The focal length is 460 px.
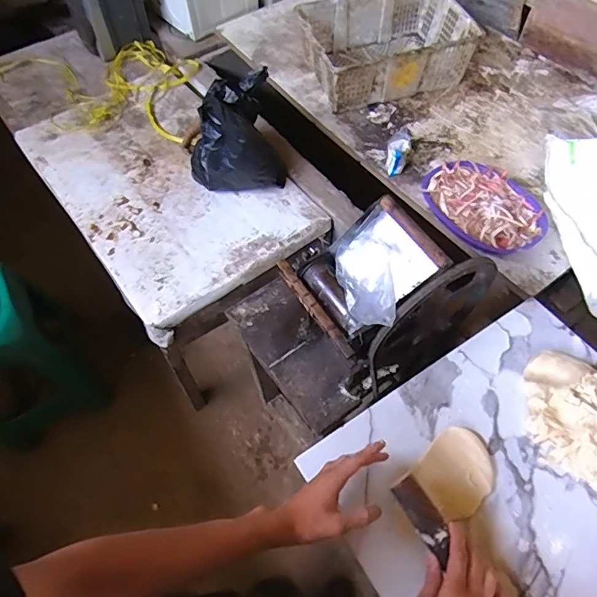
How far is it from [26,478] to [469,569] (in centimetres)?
147.2

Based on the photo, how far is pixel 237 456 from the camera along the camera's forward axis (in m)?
1.50

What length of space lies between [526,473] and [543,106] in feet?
3.91

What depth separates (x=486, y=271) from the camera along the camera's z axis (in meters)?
0.76

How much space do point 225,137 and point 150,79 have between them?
684 millimetres

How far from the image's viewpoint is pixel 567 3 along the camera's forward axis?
1.46 meters

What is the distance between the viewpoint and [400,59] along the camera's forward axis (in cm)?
132.2

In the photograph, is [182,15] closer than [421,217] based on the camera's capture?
No

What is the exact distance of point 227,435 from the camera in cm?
152.9

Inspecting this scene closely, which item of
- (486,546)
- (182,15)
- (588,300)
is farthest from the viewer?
(182,15)

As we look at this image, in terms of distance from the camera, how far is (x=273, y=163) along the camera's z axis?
126.6cm

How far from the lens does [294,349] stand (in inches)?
39.86

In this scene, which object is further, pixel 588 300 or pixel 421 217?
pixel 421 217

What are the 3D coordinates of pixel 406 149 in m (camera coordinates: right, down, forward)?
(0.295, -0.408, 1.270)

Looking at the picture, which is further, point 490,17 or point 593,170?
point 490,17

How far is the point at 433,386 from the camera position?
72.8 centimetres

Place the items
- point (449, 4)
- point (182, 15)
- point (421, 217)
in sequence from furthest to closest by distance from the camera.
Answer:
point (182, 15)
point (449, 4)
point (421, 217)

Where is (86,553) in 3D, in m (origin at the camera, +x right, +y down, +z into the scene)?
(-0.182, 0.218, 0.397)

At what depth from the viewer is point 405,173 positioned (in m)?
1.29

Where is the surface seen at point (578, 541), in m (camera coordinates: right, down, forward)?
(0.366, 0.318, 0.607)

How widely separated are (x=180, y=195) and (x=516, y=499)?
1080mm

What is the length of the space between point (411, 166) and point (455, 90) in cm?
36.8

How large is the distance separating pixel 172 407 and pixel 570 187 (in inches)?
54.29
